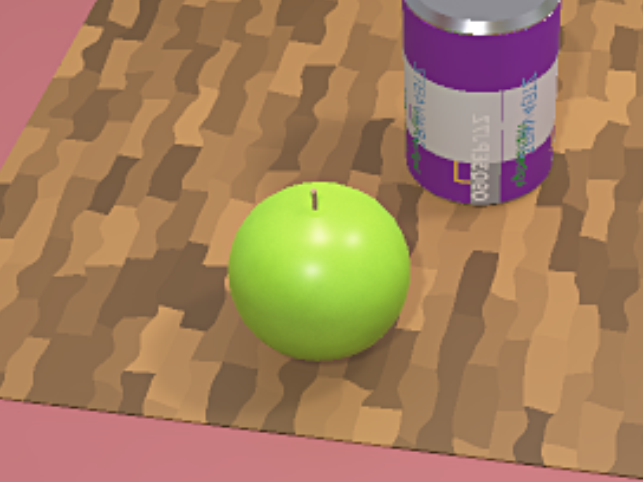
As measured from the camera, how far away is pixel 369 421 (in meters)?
0.724

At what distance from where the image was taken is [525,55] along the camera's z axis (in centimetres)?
76.3

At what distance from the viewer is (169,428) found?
0.729 meters

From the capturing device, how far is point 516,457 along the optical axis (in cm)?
70.4

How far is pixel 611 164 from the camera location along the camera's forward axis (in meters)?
0.843

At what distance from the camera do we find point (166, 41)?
0.938 metres

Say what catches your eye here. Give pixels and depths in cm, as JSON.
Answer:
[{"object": "can", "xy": [481, 72], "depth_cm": 76.4}]
